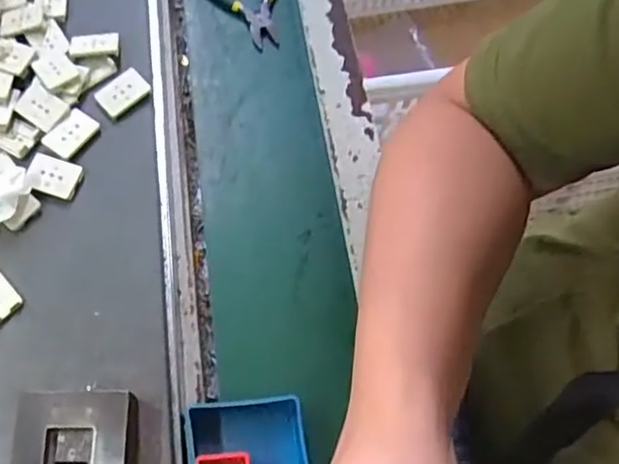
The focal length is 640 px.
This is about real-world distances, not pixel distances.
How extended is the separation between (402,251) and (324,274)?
0.167 m

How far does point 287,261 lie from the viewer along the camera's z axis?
1.517 ft

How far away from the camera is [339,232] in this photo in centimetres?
47.4

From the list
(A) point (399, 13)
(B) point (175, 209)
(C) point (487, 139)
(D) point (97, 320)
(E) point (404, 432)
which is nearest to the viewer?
(E) point (404, 432)

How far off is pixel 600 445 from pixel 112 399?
10.55 inches

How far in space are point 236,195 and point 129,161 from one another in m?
0.084

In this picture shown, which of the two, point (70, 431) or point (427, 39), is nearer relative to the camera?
point (70, 431)

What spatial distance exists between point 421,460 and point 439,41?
1022 millimetres

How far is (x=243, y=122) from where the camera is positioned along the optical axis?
49.9cm

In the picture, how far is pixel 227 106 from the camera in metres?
0.506

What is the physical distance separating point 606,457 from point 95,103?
39.0 centimetres

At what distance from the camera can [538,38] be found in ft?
1.080

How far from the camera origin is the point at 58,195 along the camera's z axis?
0.432m

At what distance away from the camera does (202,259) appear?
1.554 ft

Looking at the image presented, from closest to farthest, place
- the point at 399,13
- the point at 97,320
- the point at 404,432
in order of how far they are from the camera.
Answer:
the point at 404,432 → the point at 97,320 → the point at 399,13

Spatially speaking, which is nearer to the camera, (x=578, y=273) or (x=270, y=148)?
(x=578, y=273)

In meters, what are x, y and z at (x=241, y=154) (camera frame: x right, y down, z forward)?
(-0.054, -0.060, 0.492)

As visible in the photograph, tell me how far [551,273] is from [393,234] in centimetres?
17.6

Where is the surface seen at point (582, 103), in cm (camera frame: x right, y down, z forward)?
(12.8, -6.2, 32.7)

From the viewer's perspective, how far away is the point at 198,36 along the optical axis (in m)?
0.539

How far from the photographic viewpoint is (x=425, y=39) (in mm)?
1146

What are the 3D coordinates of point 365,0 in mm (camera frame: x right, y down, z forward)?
(92, -392, 1089)

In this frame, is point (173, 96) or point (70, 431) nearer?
point (70, 431)
